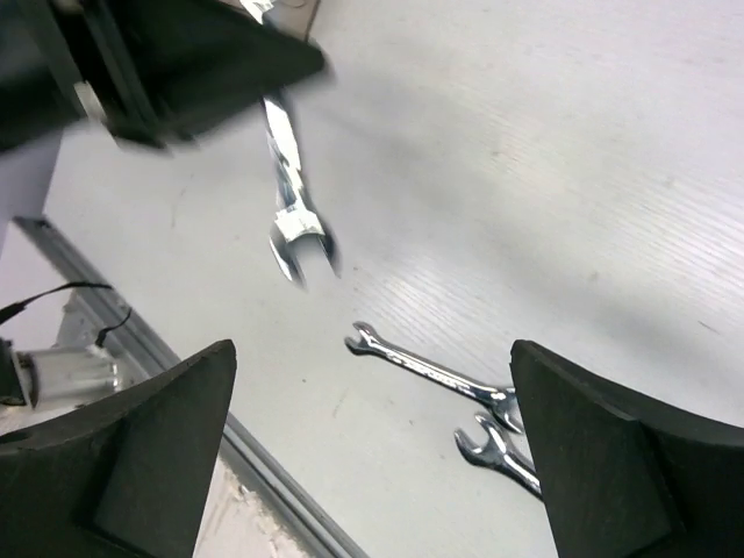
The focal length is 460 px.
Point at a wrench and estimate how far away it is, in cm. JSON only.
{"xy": [496, 400], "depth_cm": 29.6}
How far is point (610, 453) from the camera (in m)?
0.087
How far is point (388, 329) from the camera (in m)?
0.340
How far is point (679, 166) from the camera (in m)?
0.248
